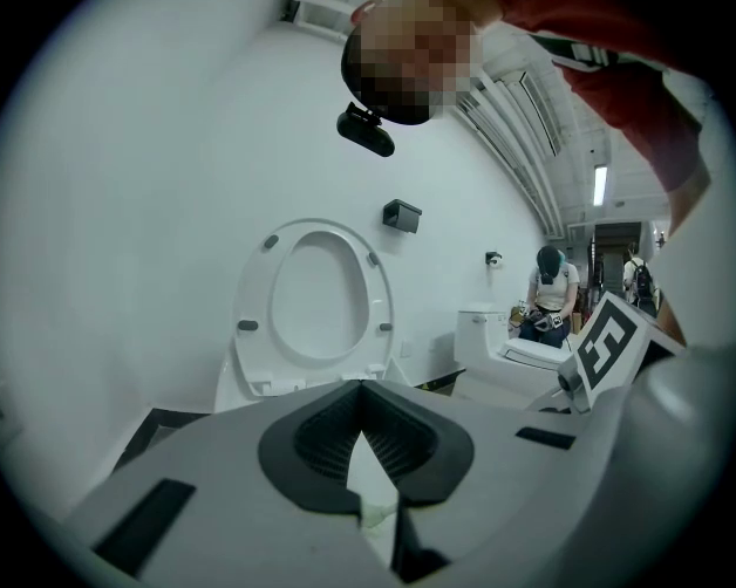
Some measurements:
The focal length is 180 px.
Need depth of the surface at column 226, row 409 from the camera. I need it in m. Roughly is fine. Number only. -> 0.22
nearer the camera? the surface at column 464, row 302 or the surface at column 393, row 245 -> surface at column 393, row 245
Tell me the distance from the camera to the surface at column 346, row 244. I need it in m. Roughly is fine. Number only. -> 0.45
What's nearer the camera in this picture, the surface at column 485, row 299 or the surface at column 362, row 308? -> surface at column 362, row 308
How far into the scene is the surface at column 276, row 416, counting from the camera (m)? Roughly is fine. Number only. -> 0.06
